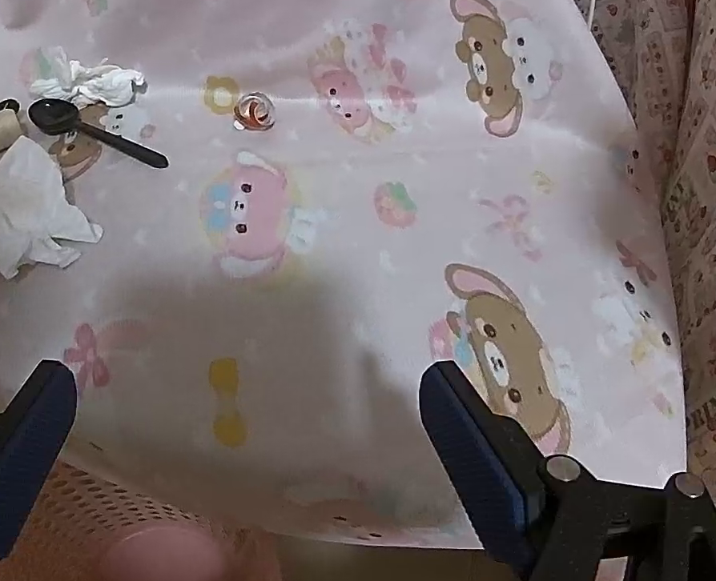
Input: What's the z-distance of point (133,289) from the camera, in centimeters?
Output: Around 18.8 cm.
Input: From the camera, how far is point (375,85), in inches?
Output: Maybe 11.2 in.
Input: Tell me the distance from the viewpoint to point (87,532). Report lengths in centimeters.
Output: Around 40.7 cm.
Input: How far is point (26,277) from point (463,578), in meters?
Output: Best guess: 0.547 m.
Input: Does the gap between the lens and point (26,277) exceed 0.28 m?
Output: No.
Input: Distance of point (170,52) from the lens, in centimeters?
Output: Maybe 26.0 cm.
